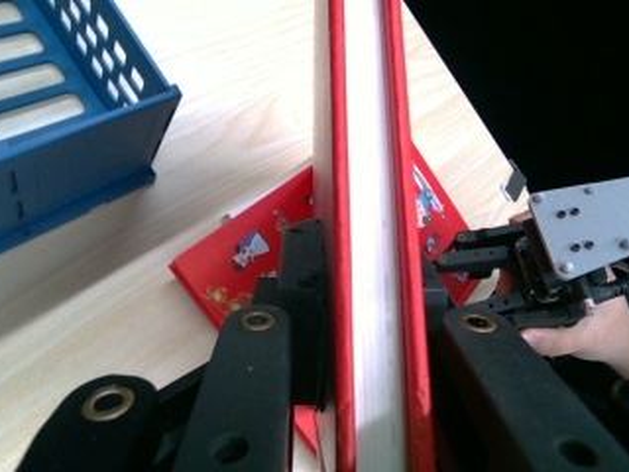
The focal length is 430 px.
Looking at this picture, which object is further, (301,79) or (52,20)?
(301,79)

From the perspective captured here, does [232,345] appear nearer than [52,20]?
Yes

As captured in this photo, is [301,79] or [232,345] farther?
[301,79]

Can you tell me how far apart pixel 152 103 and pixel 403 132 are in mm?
164

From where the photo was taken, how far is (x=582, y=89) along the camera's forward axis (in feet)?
2.967

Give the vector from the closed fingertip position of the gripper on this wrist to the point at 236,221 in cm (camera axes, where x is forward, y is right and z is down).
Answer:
(16.3, -5.8, -1.7)

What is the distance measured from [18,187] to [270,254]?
14.5 cm

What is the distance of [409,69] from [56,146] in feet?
1.266

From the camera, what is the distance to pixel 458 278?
376 mm

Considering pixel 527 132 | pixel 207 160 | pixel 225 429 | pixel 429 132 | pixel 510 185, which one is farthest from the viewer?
pixel 527 132

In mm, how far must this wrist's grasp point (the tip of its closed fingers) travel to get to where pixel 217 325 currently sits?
173

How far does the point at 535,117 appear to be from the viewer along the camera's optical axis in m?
1.037

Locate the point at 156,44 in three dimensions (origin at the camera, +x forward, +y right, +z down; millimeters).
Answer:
(322, -121, -146)

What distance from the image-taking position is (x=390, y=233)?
2.98 inches

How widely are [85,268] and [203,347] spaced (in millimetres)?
87

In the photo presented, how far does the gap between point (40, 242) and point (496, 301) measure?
28.9 cm

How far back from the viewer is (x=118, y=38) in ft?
0.746

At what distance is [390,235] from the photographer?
0.248ft

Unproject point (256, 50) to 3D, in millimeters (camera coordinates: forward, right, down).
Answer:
(369, -50, -161)

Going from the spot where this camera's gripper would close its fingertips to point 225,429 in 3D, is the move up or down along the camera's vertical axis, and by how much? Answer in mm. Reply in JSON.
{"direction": "down", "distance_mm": 16}

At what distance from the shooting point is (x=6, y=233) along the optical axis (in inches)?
9.11

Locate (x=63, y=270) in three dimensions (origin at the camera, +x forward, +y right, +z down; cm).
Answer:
(24.9, -14.8, 2.0)

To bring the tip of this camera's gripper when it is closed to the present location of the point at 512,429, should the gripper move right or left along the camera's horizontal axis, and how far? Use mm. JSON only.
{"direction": "right", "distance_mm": 16}

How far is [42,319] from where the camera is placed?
23.7cm

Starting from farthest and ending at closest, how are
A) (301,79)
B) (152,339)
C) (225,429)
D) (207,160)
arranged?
(301,79)
(207,160)
(152,339)
(225,429)

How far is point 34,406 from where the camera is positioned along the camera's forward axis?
8.81 inches

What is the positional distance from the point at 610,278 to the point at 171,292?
273 millimetres
